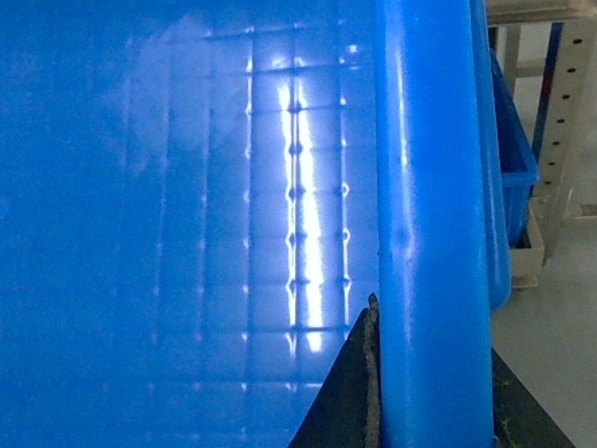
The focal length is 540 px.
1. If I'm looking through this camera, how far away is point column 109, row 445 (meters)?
0.252
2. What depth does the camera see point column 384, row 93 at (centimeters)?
8.3
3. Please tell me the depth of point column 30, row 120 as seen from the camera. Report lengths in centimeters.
28.3
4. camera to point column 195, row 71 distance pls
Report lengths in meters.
0.271
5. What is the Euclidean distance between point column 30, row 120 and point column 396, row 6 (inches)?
9.8
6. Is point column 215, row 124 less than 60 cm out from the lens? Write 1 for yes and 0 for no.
1
